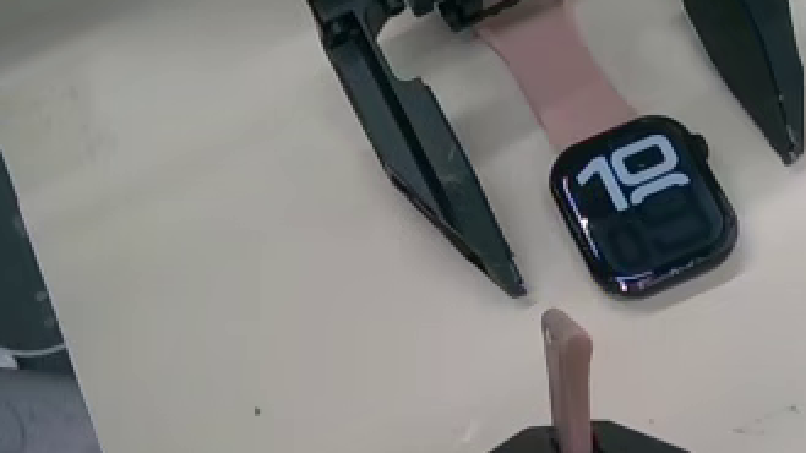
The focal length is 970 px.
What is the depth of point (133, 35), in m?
0.280
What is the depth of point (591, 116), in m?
0.238
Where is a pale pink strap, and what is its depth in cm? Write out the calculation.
Location: (537, 40)
Opposite edges: (522, 92), (590, 52)
Size in the image = √((590 − 522)² + (92 − 52)²) = 79 px
Real size ≈ 2.1 cm
Depth = focal length × real size ÷ size in the image = 970 × 2.1 ÷ 79 = 25.8 cm
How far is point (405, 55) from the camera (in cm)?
25.7
